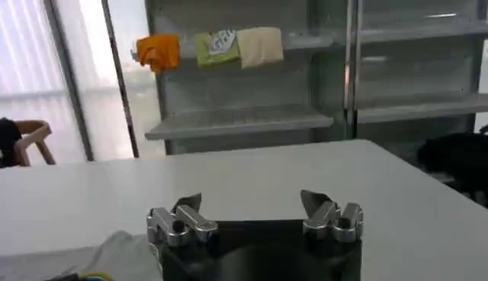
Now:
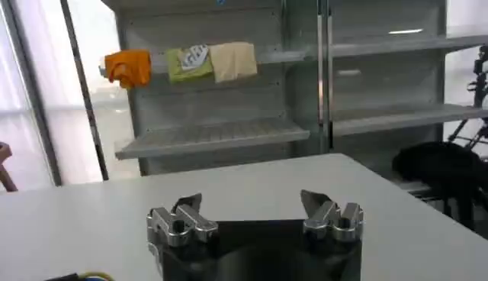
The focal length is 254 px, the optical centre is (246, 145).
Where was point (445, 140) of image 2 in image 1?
[476, 131]
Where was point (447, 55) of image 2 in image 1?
[485, 41]
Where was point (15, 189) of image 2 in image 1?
[53, 163]
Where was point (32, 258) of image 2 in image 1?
[91, 217]
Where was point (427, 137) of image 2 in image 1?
[457, 127]
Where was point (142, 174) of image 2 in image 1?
[168, 154]
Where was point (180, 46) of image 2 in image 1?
[208, 30]
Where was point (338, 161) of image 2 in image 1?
[363, 147]
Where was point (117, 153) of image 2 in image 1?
[146, 134]
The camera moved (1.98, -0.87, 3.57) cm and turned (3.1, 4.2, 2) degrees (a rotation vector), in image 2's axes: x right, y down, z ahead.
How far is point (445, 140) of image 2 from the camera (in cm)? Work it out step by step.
In image 1: (476, 131)
Lens distortion: small
With the camera's turn undone = (476, 131) rotated by (-3.1, -4.2, -2) degrees = (443, 138)
Shift in x = 443 - 445 = -2 px, too small to triangulate
Estimated depth ~ 169.8 cm
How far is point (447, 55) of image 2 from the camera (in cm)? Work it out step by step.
In image 1: (485, 41)
Lens distortion: small
With the camera's turn undone = (485, 41) rotated by (-3.1, -4.2, -2) degrees = (445, 55)
Shift in x = 445 - 447 = -2 px, too small to triangulate
Estimated depth ~ 155.3 cm
